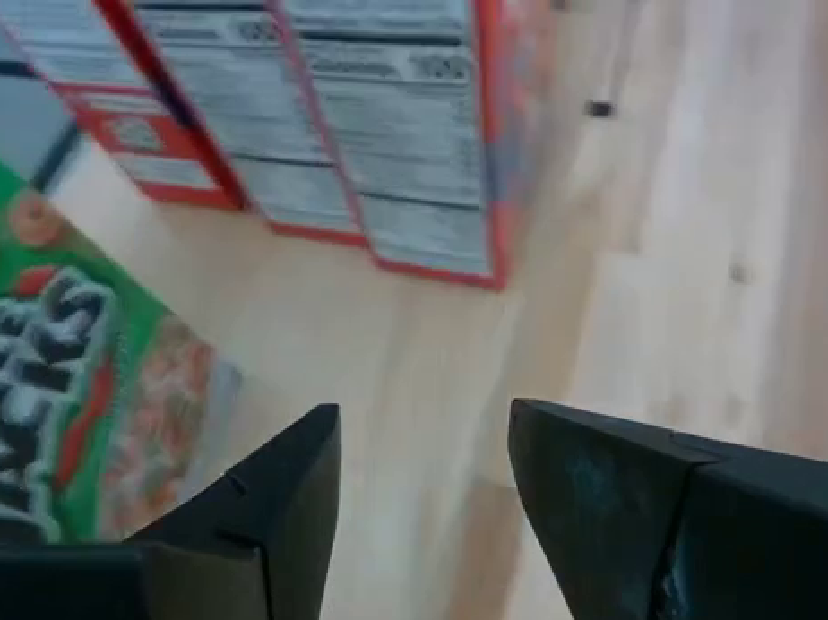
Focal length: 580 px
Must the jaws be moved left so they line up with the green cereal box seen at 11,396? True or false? true
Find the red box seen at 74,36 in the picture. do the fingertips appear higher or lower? lower
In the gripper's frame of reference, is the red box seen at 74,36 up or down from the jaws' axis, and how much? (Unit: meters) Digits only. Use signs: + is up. 0.076
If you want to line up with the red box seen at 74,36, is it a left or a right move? left
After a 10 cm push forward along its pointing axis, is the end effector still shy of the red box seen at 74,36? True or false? false
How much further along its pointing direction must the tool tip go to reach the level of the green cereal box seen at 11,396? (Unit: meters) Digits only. 0.010
